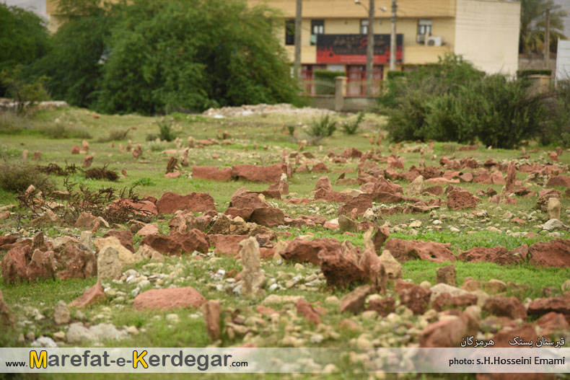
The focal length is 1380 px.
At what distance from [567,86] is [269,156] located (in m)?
12.9

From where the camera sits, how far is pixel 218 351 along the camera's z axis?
276 inches

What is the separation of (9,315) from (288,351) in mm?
1836

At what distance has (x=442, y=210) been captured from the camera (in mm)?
15609

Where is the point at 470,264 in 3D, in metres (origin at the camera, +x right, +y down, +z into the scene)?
(1.36, 0.55, 10.16)

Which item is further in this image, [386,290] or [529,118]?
[529,118]

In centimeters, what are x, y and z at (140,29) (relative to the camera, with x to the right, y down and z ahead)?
(-696, -774, 6650)

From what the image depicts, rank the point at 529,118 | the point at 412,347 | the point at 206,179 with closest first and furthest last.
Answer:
1. the point at 412,347
2. the point at 206,179
3. the point at 529,118

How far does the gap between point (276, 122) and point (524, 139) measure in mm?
17012

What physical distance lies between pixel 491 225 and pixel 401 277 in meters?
5.15

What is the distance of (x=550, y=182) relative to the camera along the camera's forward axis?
20141 mm

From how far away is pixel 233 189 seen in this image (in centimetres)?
2030

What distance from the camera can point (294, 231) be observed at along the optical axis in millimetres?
13227

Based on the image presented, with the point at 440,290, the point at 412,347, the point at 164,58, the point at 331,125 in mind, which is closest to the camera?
the point at 412,347

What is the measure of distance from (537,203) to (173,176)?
843 centimetres

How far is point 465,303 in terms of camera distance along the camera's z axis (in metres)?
7.47

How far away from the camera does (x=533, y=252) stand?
10.4 metres

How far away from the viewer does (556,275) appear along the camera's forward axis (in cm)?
954

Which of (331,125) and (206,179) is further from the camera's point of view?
(331,125)

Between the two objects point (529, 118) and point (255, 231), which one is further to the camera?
point (529, 118)

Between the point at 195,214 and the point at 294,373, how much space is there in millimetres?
8710

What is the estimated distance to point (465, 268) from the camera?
9883 millimetres

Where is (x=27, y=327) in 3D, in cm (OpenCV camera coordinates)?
(-147, 79, 791)
